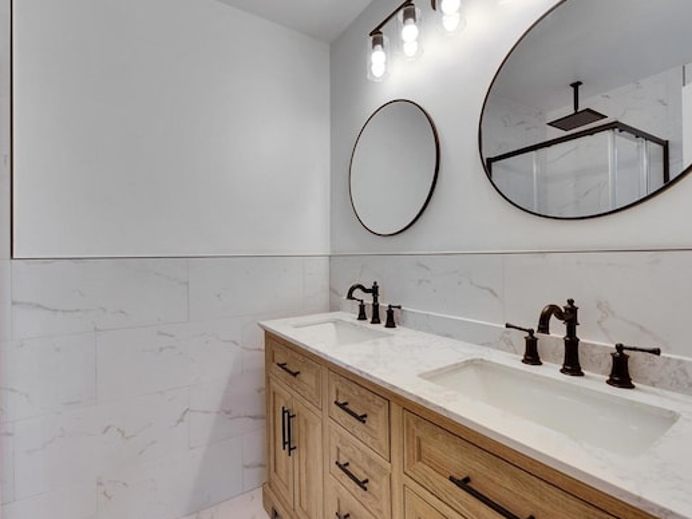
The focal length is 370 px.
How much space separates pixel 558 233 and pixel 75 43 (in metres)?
2.03

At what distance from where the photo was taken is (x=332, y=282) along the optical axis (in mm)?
2231

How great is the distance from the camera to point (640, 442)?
865 millimetres

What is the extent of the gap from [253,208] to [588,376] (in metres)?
1.62

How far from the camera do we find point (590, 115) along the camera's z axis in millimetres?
1112

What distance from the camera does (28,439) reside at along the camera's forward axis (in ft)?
4.79

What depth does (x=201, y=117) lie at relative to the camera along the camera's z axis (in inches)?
71.6

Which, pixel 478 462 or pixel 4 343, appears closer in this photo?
pixel 478 462

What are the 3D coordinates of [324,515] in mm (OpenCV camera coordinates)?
(-76, 895, 1308)

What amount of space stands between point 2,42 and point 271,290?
1.51 meters

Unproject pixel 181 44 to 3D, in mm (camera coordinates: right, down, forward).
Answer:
(-805, -1051, 1767)

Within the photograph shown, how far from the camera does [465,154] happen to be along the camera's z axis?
57.6 inches

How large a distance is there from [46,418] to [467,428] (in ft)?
5.44

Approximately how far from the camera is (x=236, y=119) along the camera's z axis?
6.30 ft

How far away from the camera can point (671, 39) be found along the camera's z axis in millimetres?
957

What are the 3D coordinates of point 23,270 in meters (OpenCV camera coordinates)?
(-1.28, 0.04, 1.44)

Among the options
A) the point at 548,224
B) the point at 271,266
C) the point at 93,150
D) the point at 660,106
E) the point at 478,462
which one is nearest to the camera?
the point at 478,462

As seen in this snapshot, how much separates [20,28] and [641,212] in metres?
2.27

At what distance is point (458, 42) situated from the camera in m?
1.47

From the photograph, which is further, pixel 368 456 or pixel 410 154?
pixel 410 154

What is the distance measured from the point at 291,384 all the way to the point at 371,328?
44cm

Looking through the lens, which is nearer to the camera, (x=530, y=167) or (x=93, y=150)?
(x=530, y=167)

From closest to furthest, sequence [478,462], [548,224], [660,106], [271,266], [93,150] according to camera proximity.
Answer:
[478,462] → [660,106] → [548,224] → [93,150] → [271,266]
